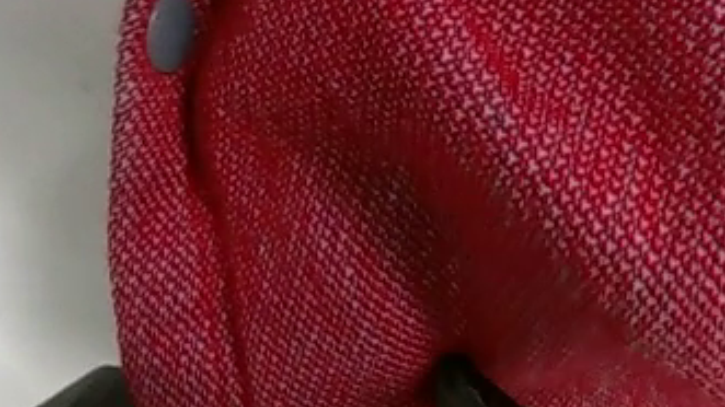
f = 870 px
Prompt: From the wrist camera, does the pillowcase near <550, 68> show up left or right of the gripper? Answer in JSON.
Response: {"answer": "right"}

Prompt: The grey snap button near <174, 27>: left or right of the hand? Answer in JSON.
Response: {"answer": "left"}

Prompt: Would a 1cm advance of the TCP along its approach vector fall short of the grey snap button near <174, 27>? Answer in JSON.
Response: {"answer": true}

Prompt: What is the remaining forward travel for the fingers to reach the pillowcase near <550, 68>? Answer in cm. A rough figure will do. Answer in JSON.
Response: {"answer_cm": 1}

